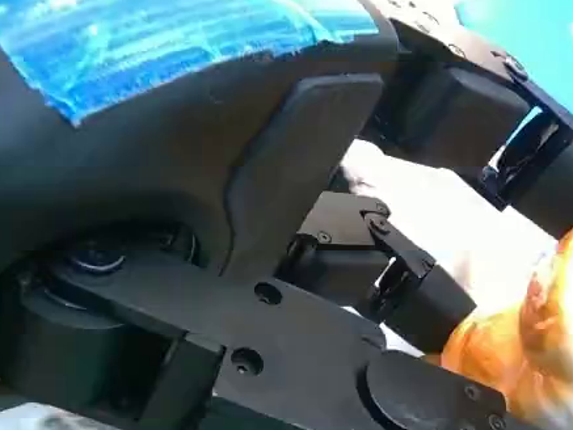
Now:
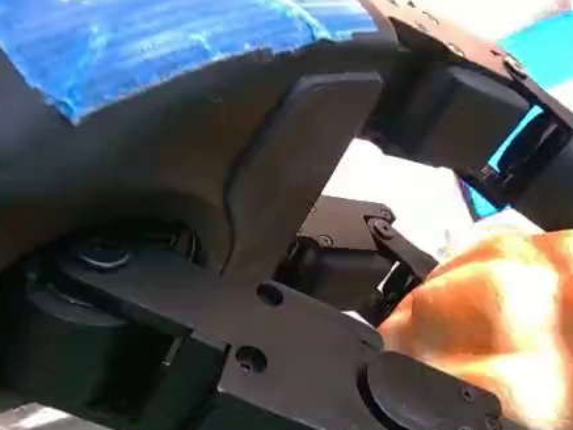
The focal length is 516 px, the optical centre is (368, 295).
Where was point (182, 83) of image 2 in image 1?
on the gripper
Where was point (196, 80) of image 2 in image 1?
on the gripper
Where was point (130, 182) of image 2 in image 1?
on the gripper
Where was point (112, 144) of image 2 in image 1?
on the gripper
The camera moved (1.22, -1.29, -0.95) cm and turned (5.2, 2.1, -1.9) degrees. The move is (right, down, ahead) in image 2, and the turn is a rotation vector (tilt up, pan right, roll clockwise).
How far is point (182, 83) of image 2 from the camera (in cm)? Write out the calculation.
In image 1: it moves with the camera, so can't triangulate
Depth: about 5.4 cm
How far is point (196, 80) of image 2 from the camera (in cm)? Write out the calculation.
In image 1: it moves with the camera, so can't triangulate
Depth: about 5.4 cm
